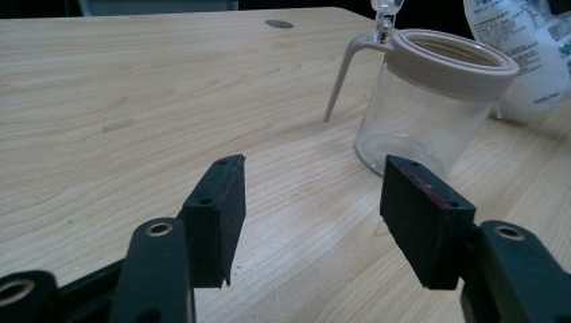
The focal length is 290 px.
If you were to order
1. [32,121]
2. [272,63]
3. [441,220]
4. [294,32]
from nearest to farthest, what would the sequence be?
[441,220]
[32,121]
[272,63]
[294,32]

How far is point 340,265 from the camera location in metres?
0.160

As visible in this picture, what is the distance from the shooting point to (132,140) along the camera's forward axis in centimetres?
21.4

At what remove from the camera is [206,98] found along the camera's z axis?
275 millimetres

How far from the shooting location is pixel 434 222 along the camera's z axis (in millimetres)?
72

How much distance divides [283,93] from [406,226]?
24.1cm

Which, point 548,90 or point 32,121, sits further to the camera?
point 548,90

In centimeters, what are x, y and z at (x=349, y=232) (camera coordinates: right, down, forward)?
(3.9, 4.3, 17.9)

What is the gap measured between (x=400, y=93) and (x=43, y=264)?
0.217 metres

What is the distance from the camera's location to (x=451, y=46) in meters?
0.213

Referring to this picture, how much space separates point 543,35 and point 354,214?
0.263m

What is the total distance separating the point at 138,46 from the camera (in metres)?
0.344

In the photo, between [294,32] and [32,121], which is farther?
[294,32]

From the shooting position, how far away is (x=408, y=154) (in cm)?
20.4

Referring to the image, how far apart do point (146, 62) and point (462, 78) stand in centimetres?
29.9

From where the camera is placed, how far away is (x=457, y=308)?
0.495 feet

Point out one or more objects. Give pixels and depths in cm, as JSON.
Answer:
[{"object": "pouch", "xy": [525, 47], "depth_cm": 28.0}, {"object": "jar", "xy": [431, 108], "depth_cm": 18.2}]

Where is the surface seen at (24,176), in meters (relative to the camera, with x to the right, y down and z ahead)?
(-0.158, 0.009, 0.175)
